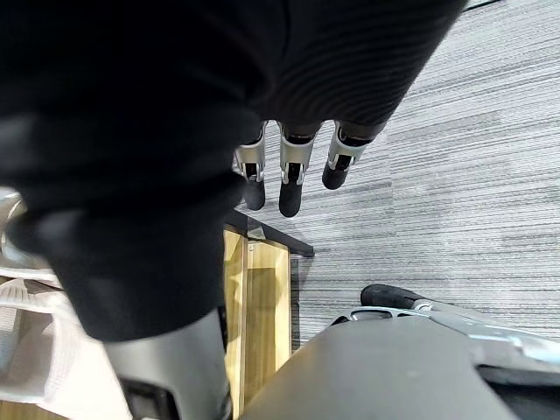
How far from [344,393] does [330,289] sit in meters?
0.465

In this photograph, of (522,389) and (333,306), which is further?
(333,306)

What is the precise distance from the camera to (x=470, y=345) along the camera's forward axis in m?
0.154

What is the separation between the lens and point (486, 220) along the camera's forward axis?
46.6 cm

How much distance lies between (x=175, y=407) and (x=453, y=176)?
1.919ft

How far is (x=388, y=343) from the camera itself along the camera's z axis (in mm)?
127

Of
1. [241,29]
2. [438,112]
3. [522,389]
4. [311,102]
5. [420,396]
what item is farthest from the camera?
[438,112]

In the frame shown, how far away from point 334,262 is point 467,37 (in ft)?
1.763

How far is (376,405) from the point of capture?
0.090m

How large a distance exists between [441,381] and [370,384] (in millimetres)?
37

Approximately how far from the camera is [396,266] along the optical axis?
50.1 cm

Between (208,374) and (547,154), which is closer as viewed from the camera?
(208,374)

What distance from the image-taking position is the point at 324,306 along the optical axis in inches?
21.22

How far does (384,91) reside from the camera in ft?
0.228

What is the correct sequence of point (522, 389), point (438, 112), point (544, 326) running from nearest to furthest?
point (522, 389) < point (544, 326) < point (438, 112)

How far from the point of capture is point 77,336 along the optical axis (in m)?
0.173

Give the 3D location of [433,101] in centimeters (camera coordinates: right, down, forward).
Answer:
(32.9, -24.5, 53.3)

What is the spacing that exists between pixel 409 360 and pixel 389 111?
104mm

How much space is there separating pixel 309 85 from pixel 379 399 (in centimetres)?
10.4

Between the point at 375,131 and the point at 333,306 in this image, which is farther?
the point at 333,306

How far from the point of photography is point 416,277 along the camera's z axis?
48.7 centimetres

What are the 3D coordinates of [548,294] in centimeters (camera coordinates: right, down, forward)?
(44.6, 11.6, 41.4)

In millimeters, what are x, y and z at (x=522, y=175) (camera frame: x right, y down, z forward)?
(443, -83, 457)
